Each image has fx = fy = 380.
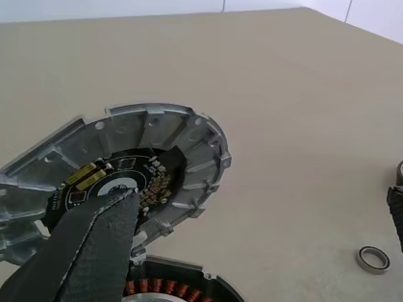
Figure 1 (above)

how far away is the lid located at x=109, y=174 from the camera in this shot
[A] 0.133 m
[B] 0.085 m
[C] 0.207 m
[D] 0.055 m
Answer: [A] 0.133 m
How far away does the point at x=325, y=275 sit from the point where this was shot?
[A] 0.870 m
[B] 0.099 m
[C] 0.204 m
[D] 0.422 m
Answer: [C] 0.204 m
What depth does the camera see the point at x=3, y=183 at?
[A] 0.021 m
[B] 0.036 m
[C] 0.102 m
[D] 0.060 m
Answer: [C] 0.102 m
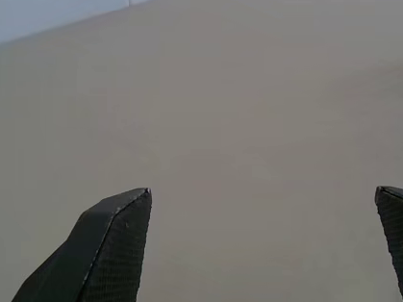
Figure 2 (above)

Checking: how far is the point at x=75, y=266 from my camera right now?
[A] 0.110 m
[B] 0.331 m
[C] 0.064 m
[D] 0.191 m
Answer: [C] 0.064 m
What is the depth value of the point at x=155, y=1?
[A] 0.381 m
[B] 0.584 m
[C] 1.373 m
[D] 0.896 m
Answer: [B] 0.584 m
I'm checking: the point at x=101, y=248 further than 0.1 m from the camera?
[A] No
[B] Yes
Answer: [A] No
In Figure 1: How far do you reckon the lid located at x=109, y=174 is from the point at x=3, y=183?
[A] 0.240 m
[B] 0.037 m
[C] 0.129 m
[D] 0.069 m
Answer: [B] 0.037 m
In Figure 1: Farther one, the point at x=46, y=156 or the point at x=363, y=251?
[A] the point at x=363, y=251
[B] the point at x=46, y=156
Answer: [A] the point at x=363, y=251
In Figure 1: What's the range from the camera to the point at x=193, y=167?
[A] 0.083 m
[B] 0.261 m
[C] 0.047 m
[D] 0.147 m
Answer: [D] 0.147 m
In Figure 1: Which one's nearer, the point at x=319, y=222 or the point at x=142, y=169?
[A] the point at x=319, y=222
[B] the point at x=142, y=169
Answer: [B] the point at x=142, y=169
